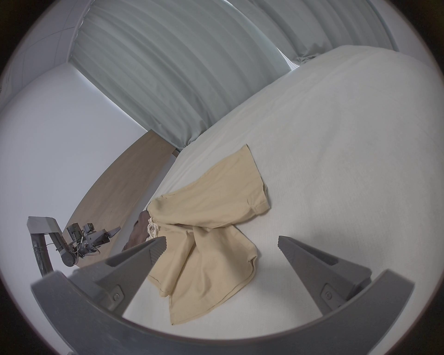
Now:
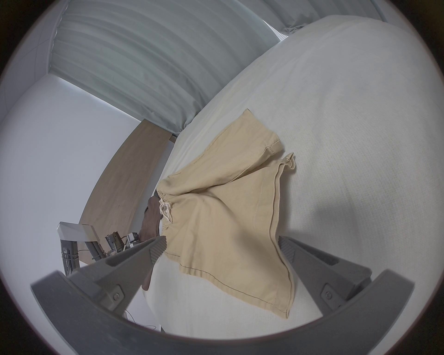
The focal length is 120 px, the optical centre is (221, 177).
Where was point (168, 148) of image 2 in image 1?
[170, 162]
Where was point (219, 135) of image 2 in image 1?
[216, 165]
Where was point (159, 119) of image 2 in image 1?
[165, 132]
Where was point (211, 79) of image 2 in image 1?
[220, 101]
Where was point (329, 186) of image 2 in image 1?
hidden
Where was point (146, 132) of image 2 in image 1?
[150, 142]
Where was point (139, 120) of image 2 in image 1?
[145, 130]
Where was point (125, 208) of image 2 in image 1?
[116, 215]
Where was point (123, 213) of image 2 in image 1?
[114, 219]
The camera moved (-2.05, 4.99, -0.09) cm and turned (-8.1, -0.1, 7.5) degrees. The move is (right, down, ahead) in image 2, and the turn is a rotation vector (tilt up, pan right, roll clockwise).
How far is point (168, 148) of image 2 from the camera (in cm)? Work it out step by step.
Same point in image 1: (170, 162)
Lens distortion: small
Without the rotation = (170, 162) rotated by (8.1, 0.1, -7.5) degrees = (166, 151)
Parallax in y = 151 - 148 = 3 px, too small to triangulate
Estimated depth: about 127.5 cm
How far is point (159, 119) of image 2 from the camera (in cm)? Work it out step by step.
Same point in image 1: (165, 132)
Lens distortion: too large to triangulate
Estimated depth: about 120.7 cm
